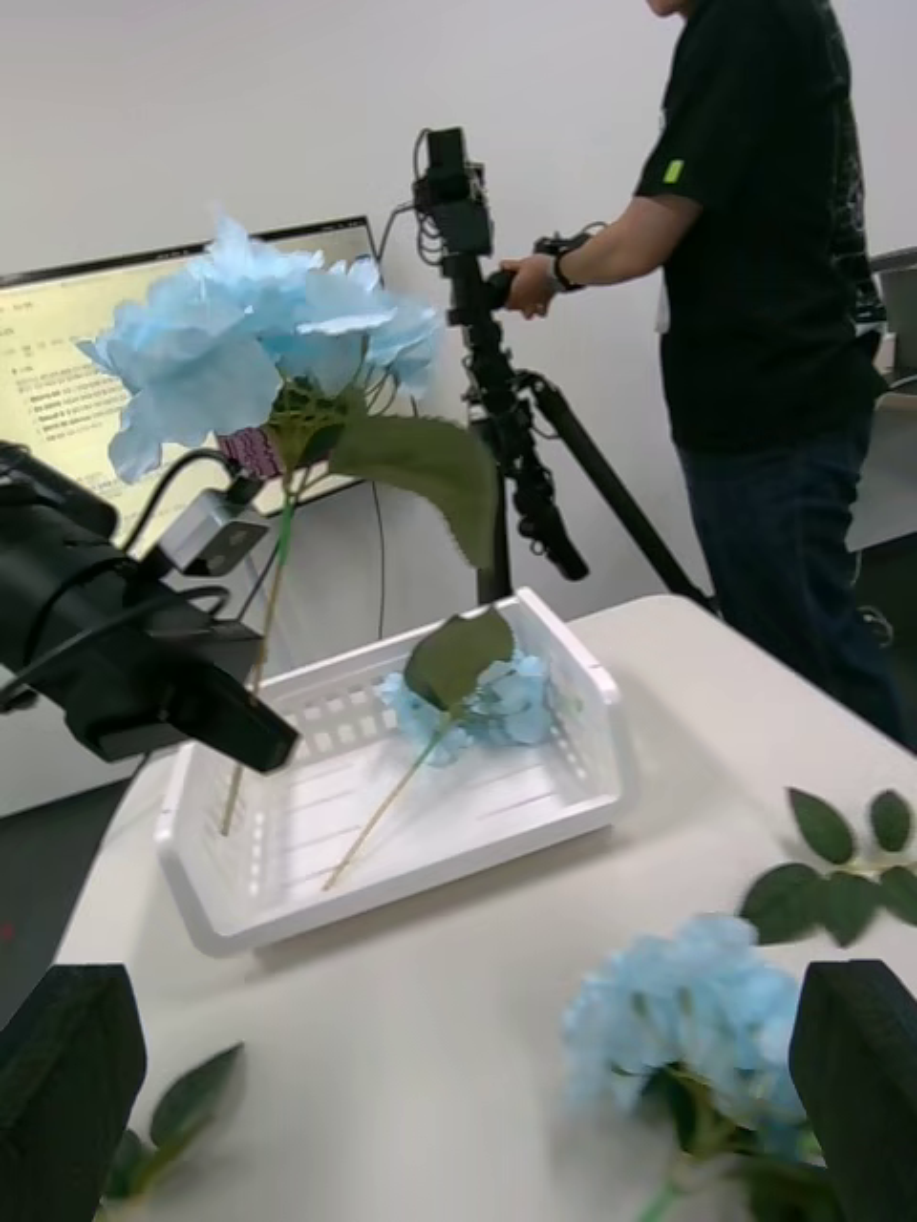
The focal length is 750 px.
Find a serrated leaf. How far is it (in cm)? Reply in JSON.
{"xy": [822, 829], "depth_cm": 51.2}
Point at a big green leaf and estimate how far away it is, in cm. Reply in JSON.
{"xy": [449, 663], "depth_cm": 68.3}
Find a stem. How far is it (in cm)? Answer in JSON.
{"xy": [348, 860], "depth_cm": 64.3}
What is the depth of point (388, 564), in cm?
217.0
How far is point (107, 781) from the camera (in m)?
2.313
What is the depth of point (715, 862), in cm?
54.3
